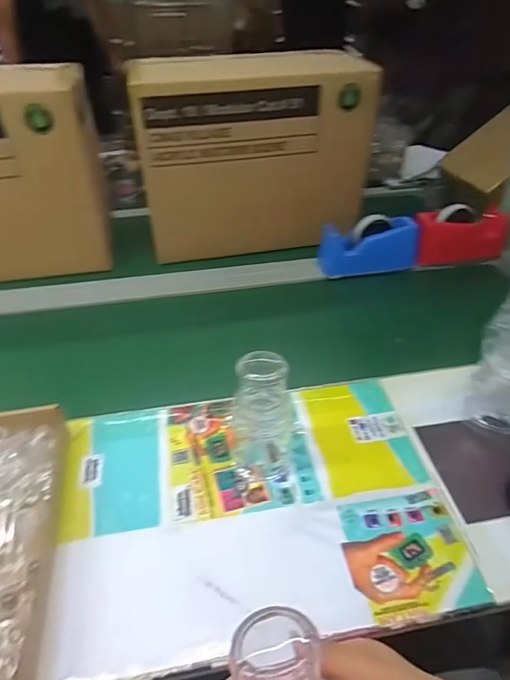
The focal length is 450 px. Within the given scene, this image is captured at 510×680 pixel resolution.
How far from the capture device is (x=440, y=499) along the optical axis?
56.7 cm

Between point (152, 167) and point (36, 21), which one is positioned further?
point (36, 21)

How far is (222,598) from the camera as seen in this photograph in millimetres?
477

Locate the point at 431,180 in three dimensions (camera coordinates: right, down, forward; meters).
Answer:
(0.491, -0.444, 1.260)

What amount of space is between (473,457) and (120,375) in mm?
711

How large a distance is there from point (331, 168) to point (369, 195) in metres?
0.479

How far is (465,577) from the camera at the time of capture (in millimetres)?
490

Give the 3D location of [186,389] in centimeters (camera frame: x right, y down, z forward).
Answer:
(-15.3, 11.0, 101.0)

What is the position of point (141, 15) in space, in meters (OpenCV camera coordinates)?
(-0.549, -1.573, 2.199)

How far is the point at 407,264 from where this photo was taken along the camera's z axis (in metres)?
0.950

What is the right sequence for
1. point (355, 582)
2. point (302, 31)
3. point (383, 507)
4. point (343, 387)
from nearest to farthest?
point (355, 582) < point (383, 507) < point (343, 387) < point (302, 31)

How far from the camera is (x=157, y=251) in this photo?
0.980 meters

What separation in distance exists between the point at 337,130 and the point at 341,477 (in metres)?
0.657

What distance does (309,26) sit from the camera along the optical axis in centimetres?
197.2

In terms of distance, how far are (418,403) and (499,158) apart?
2.113 ft

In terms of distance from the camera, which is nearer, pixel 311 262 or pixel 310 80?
pixel 310 80

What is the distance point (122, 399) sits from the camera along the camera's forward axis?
100.7cm

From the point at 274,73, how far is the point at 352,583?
0.797 meters

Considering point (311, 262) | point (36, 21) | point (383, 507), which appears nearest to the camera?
point (383, 507)

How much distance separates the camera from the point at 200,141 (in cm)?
85.2

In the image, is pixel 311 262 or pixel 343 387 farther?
pixel 311 262

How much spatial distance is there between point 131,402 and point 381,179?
0.920 metres

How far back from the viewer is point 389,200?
1.379m
